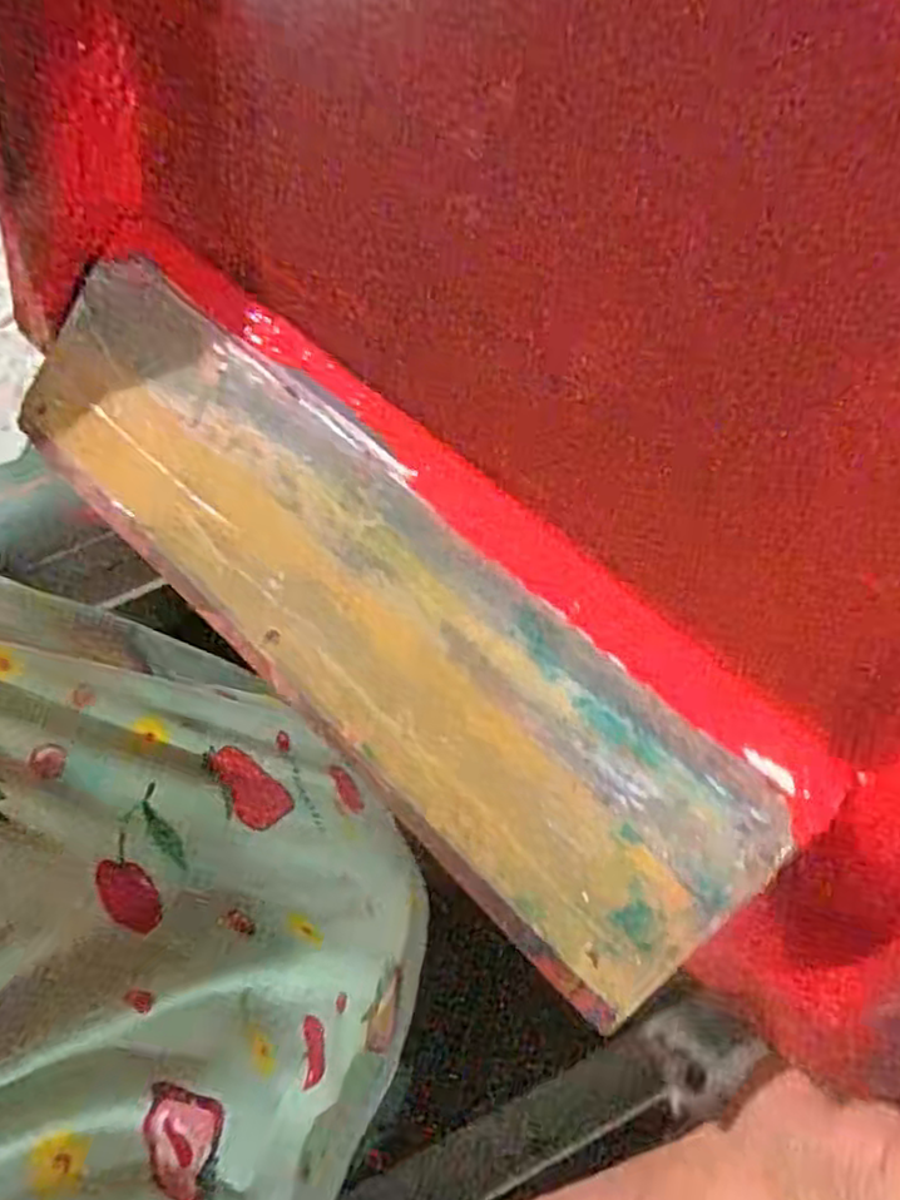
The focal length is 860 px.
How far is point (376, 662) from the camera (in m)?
0.34
